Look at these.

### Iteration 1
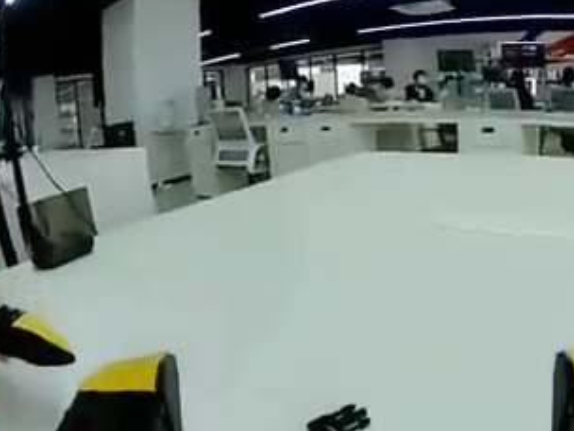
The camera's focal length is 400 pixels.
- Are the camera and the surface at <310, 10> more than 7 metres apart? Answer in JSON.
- {"value": false}
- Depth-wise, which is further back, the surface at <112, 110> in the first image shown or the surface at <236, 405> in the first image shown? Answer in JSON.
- {"value": "surface at <112, 110> in the first image shown"}

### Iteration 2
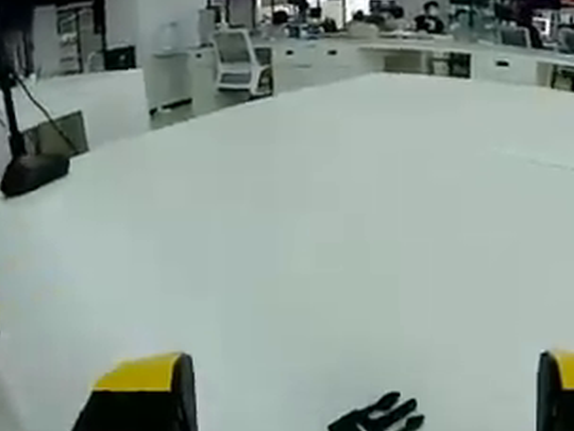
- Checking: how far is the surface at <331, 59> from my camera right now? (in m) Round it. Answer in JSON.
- {"value_m": 2.6}
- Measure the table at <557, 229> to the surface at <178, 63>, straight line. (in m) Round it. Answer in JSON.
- {"value_m": 4.7}
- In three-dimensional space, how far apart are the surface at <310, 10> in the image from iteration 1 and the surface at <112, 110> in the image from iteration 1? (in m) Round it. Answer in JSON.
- {"value_m": 2.9}

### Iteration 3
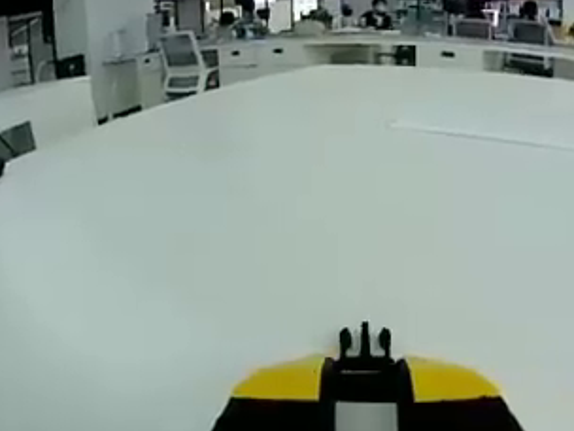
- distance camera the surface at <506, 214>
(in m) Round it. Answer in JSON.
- {"value_m": 0.2}
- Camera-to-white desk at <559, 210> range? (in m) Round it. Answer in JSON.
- {"value_m": 0.2}

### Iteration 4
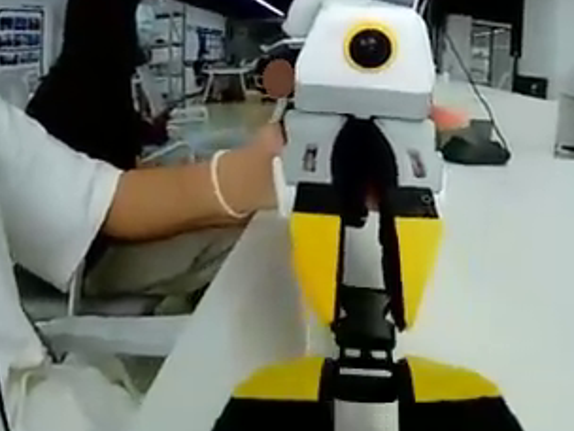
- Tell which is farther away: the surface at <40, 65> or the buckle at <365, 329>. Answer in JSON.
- {"value": "surface at <40, 65>"}

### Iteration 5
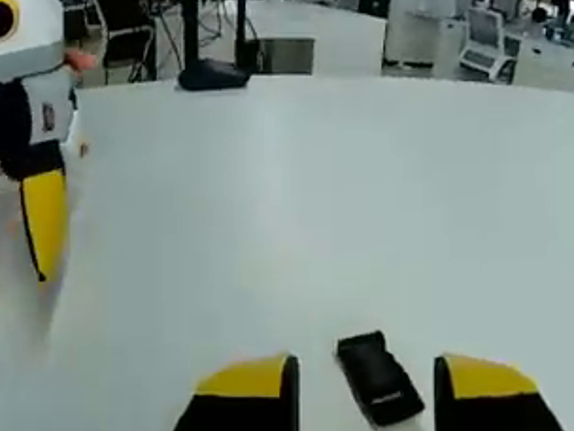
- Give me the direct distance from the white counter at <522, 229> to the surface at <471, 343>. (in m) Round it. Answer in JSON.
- {"value_m": 0.1}
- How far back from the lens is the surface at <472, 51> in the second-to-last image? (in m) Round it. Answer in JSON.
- {"value_m": 4.8}
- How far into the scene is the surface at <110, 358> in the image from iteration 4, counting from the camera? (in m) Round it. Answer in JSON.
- {"value_m": 0.5}
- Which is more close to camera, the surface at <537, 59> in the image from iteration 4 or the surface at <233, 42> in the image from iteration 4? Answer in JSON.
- {"value": "surface at <537, 59> in the image from iteration 4"}
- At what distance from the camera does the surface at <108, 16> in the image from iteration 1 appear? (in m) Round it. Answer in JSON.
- {"value_m": 4.6}
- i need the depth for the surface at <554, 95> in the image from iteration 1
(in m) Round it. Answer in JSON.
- {"value_m": 2.9}
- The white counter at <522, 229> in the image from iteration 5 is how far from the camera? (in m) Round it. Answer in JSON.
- {"value_m": 0.2}
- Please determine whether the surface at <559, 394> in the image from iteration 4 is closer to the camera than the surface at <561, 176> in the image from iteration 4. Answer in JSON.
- {"value": true}
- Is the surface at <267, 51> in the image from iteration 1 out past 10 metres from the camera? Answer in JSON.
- {"value": false}
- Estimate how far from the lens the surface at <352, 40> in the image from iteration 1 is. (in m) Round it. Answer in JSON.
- {"value_m": 4.8}
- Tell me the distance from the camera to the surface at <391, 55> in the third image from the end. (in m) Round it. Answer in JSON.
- {"value_m": 2.7}
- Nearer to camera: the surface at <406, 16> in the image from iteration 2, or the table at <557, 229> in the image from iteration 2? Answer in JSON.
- {"value": "table at <557, 229> in the image from iteration 2"}
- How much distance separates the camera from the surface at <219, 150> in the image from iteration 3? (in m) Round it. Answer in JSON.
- {"value_m": 0.4}
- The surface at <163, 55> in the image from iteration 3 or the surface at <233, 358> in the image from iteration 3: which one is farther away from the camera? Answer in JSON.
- {"value": "surface at <163, 55> in the image from iteration 3"}
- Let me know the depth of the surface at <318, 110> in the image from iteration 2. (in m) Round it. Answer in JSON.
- {"value_m": 0.6}
